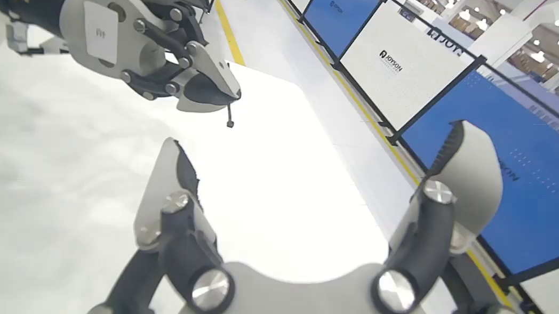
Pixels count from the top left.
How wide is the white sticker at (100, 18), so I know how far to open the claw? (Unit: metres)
0.025 m
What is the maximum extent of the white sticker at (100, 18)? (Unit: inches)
1.7 in
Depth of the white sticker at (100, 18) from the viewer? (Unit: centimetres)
18.3 cm
